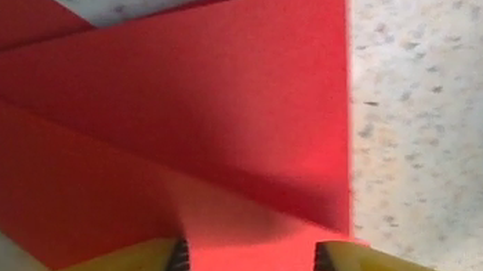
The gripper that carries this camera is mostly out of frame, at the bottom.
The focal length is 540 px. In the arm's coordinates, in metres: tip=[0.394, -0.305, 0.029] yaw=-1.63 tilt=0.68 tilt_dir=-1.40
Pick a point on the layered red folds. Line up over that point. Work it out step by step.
Layered red folds: pixel (218, 83)
Going straight down, the gripper lands at: (212, 231)
Gap right in the picture ≈ 0.002 m
Gap up in the picture ≈ 0.029 m
Picture right, in the arm's axes = (cos(yaw), sin(yaw)) = (cos(-1.63), sin(-1.63)) = (-0.059, -0.998)
Picture up, in the arm's axes = (-sin(yaw), cos(yaw)) = (0.998, -0.059)
Move = gap right * picture right + gap up * picture up = 0.002 * (-0.059, -0.998) + 0.029 * (0.998, -0.059) = (0.029, -0.004) m
New position = tip + move = (0.394, -0.305) + (0.029, -0.004) = (0.423, -0.309) m
Distance to move = sqrt(0.029^2 + (-0.004)^2) = 0.029 m
Lined up before moving (within 0.02 m)? 0.029 >= 0.02, so no
